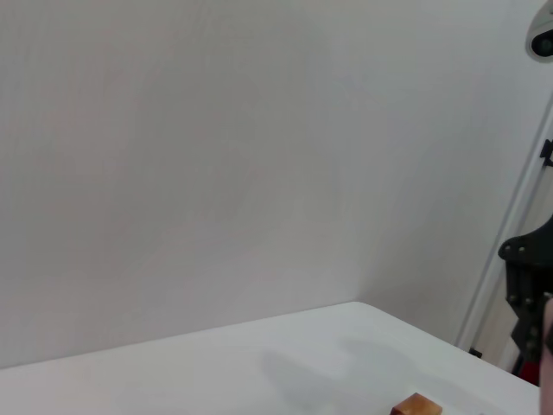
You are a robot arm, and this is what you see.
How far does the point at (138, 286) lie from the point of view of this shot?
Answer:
roughly 46.8 cm
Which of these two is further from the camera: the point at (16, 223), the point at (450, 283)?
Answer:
the point at (450, 283)
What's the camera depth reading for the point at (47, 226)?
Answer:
roughly 38.2 cm
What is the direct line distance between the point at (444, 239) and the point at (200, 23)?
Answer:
roughly 78.6 cm
